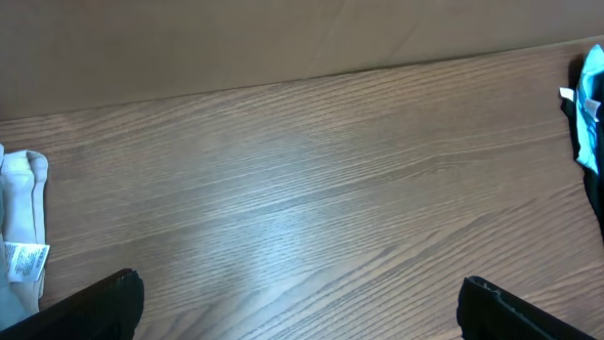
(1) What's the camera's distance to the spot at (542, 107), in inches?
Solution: 22.8 in
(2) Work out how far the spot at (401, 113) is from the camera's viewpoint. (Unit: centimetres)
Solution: 50.1 cm
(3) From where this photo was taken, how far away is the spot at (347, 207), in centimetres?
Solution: 43.7 cm
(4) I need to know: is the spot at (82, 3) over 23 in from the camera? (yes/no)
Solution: no
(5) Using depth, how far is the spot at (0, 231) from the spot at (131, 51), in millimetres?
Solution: 211 mm
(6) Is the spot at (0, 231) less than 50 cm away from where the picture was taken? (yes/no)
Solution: yes
